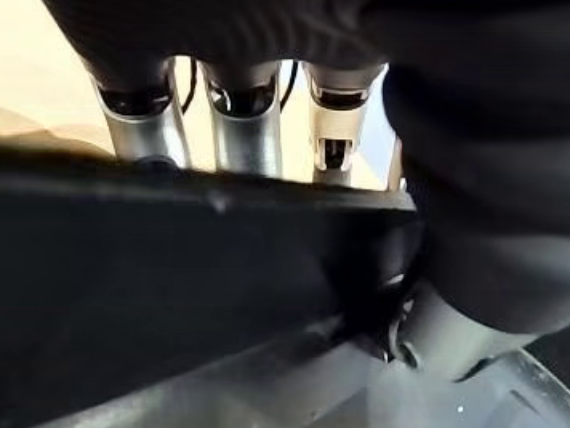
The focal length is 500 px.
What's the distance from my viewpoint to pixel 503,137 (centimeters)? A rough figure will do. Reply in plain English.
Pixel 503,137 appears at a camera distance of 7 cm.
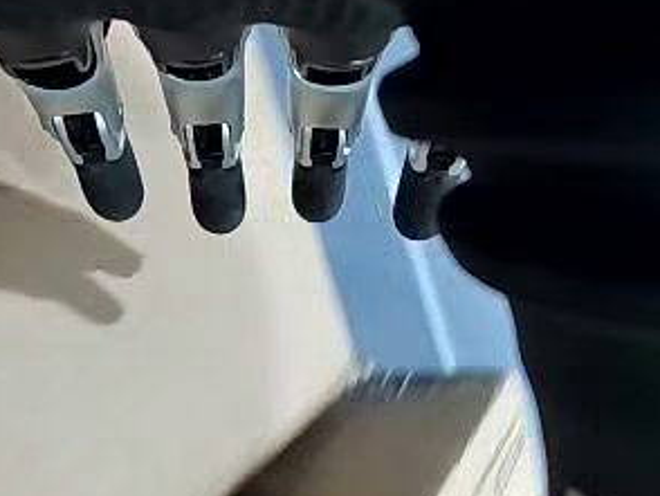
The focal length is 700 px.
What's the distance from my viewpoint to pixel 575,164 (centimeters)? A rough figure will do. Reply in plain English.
Pixel 575,164 appears at a camera distance of 6 cm.
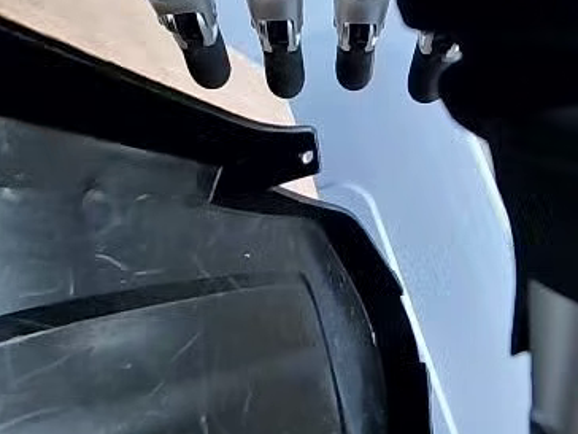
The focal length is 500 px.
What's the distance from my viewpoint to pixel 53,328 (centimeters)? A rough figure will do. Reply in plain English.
Pixel 53,328 appears at a camera distance of 14 cm.
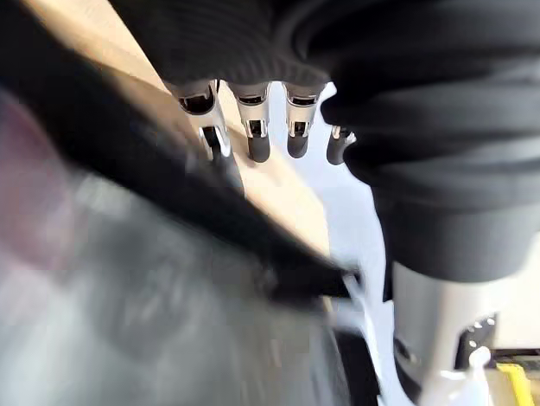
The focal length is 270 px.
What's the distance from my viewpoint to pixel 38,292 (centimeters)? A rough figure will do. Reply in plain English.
Pixel 38,292 appears at a camera distance of 7 cm.
